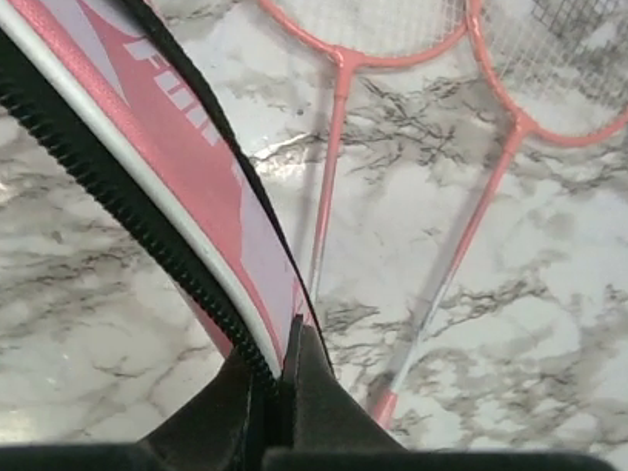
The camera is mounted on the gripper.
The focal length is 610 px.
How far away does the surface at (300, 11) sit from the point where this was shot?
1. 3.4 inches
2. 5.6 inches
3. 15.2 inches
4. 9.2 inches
3. 15.2 inches
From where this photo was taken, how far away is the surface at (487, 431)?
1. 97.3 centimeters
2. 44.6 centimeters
2. 44.6 centimeters
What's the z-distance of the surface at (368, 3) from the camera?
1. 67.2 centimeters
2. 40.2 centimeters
2. 40.2 centimeters
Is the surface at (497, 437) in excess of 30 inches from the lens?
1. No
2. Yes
1. No
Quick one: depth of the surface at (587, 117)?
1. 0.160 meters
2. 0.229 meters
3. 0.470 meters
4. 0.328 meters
3. 0.470 meters
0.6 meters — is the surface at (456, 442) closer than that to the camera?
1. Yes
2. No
1. Yes
